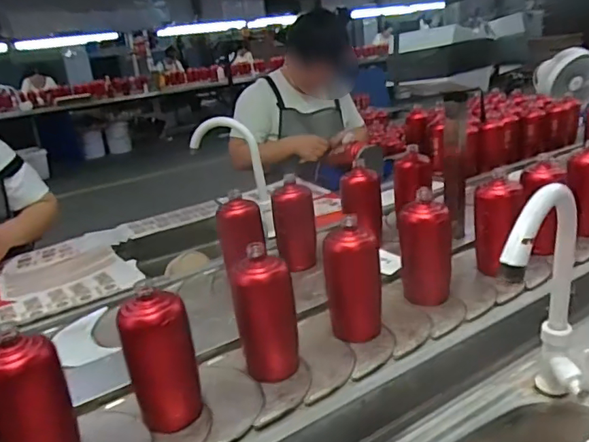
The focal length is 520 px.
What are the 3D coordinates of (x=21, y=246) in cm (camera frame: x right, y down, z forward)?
(-66.7, 6.2, 126.0)

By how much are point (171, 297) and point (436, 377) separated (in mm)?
400

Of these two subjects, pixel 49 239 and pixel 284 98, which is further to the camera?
pixel 284 98

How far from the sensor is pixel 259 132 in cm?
171.3

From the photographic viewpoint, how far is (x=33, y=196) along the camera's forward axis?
140.1cm

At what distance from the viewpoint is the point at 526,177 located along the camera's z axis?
0.955m

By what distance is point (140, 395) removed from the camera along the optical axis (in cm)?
62.3

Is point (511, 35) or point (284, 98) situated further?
point (284, 98)

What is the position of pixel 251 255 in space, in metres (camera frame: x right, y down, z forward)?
(-0.057, 0.045, 0.680)

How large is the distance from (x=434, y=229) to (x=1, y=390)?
0.612 metres

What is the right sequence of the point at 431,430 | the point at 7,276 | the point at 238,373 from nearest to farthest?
the point at 431,430
the point at 238,373
the point at 7,276

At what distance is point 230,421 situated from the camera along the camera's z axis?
0.637 m

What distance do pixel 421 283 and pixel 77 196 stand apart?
3.520 feet

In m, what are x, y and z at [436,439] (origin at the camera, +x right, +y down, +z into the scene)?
(0.171, 0.263, 0.620)

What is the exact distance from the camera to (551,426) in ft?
2.104

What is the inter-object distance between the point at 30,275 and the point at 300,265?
61.0cm

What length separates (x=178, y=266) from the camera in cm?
111.8

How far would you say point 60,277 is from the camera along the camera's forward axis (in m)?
1.115

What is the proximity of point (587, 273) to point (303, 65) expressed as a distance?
126.3 centimetres

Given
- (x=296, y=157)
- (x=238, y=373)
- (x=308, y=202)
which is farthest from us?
(x=296, y=157)

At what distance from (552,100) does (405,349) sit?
1.344 meters

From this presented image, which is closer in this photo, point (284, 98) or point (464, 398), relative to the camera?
point (464, 398)

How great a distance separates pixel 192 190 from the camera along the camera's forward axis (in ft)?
5.839
